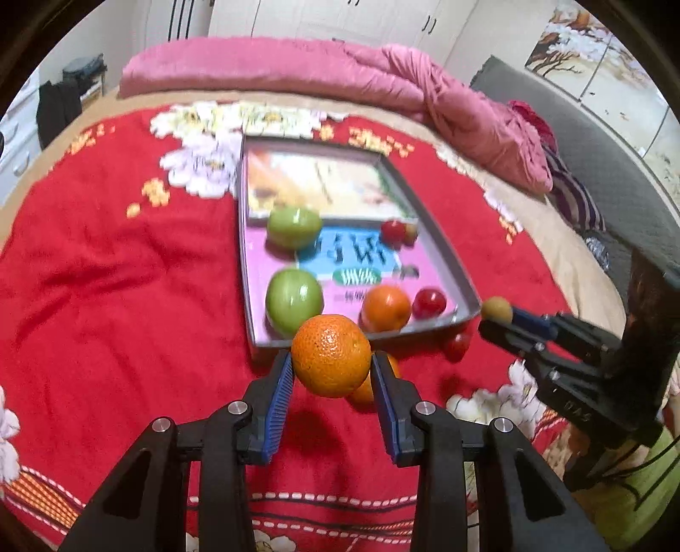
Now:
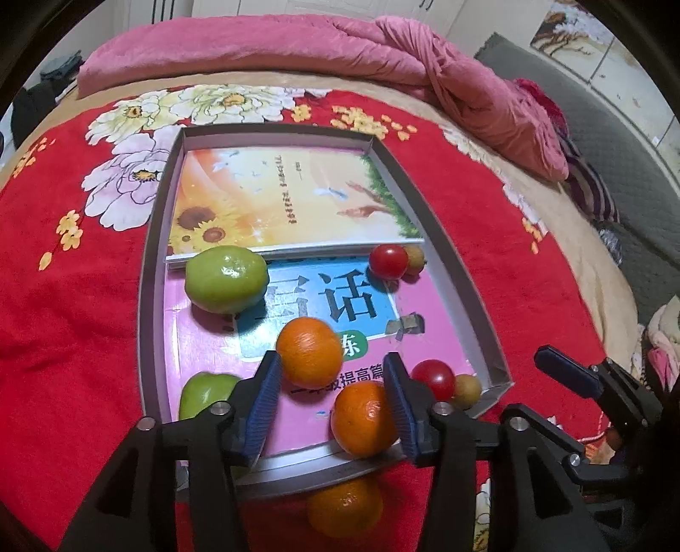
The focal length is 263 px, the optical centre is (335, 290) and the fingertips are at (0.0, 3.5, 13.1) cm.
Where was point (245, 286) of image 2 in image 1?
[308, 229]
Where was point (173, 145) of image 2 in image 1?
[240, 148]
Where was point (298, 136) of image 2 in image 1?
[326, 149]
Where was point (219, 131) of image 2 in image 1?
[269, 141]
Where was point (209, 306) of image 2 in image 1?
[283, 240]
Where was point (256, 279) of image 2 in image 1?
[316, 226]
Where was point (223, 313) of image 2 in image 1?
[290, 248]
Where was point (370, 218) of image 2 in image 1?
[380, 206]
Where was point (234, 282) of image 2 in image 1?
[300, 227]
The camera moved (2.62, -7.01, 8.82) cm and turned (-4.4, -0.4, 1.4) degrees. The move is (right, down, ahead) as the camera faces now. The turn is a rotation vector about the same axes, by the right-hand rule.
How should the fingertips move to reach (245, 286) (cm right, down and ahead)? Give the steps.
Match in image 1: (308, 229)
Lens distortion: small
With the camera's turn undone = (308, 229) rotated by (4.4, 0.4, -1.4) degrees = (308, 208)
Disparity in y = 208 - 286 = -78 px
Pixels from centre = 208 - 290 = -82 px
Depth = (focal length · move down - pixels from centre · move ahead) / disparity = (263 · (-7.01) - (-82) · 8.82) / (-78) = (-1843.63 - (-723.24)) / (-78) = -1120.39 / (-78) = 14.4 cm
Right of the camera ≈ -5.1 cm
Down from the camera ≈ -0.3 cm
Offset = (right, down, depth) - fingertips = (-5.1, -0.3, 14.4) - (0.0, 3.5, 13.1) = (-5.1, -3.8, 1.3) cm
Would closing now pinch that exact spot? no
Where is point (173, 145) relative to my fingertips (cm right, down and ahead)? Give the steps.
Match in image 1: (240, 148)
Lens distortion: too large to triangulate
Depth ≈ 17.9 cm
Right of the camera ≈ -14.8 cm
Down from the camera ≈ -13.3 cm
Offset = (right, down, depth) - fingertips = (-14.8, -13.3, 17.9) - (0.0, 3.5, 13.1) = (-14.8, -16.8, 4.8) cm
Would closing now pinch that exact spot? no
